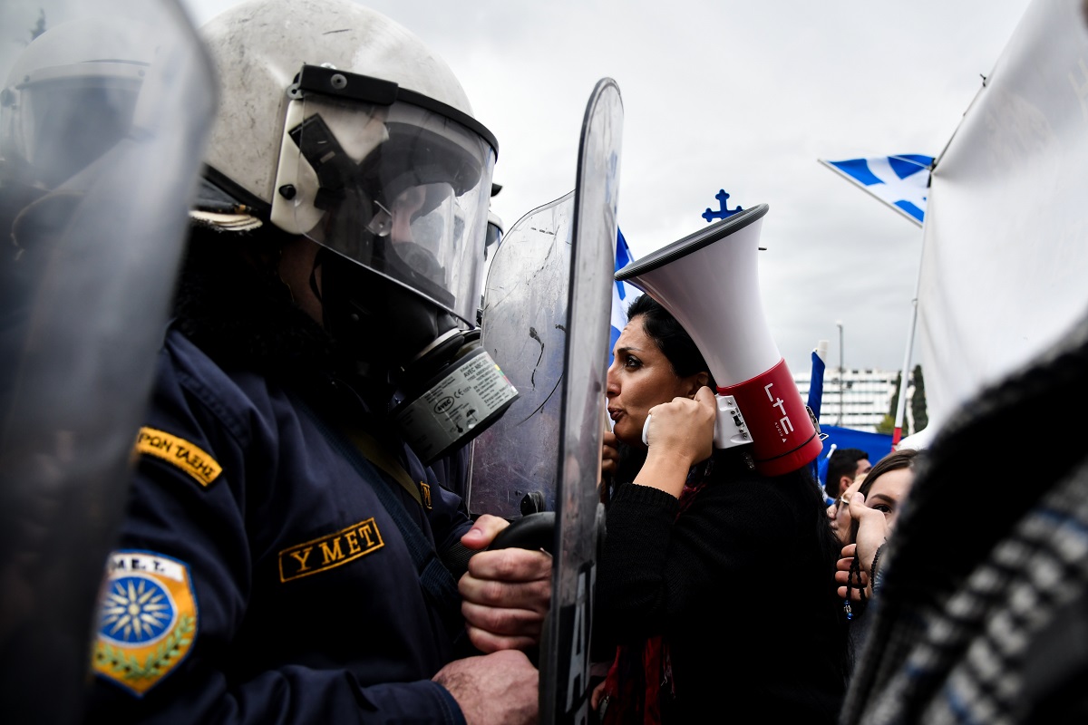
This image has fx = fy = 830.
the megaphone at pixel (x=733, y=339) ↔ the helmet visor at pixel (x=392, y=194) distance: 0.516 metres
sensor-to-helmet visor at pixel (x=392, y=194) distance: 0.899 metres
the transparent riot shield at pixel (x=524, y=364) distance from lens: 1.085 metres
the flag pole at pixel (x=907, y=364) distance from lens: 2.962 metres
